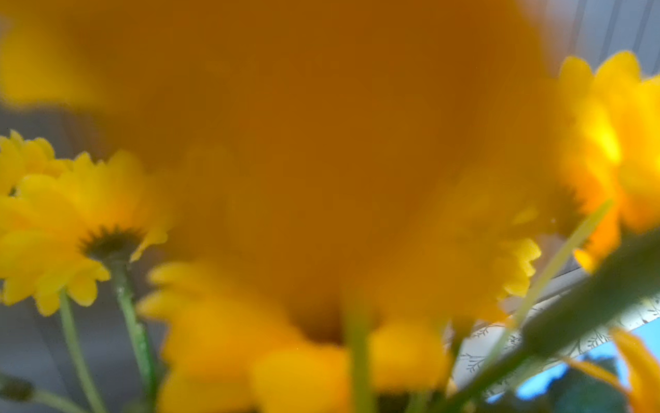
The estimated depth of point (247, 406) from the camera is 0.05 m.
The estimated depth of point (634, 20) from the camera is 0.38 m.
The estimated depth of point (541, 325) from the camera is 0.06 m.
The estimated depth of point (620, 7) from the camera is 0.37 m.
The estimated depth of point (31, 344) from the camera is 0.24 m.
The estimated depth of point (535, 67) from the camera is 0.07 m.
